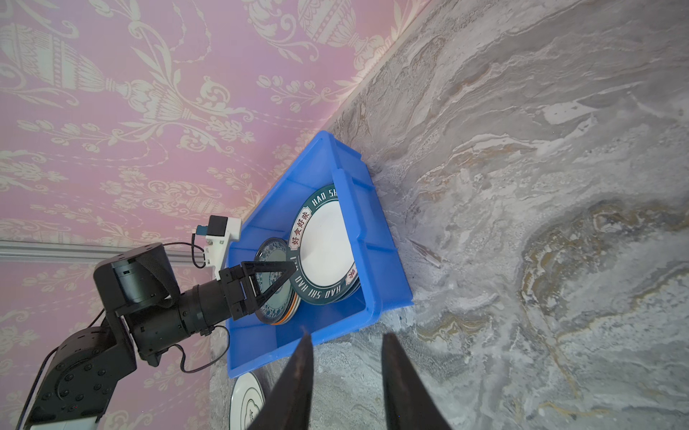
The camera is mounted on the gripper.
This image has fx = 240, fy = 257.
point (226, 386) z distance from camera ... 63.8 centimeters
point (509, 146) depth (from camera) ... 25.8 centimeters
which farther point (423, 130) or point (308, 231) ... point (308, 231)
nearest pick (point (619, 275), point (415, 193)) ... point (619, 275)
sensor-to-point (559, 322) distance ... 20.6 centimeters
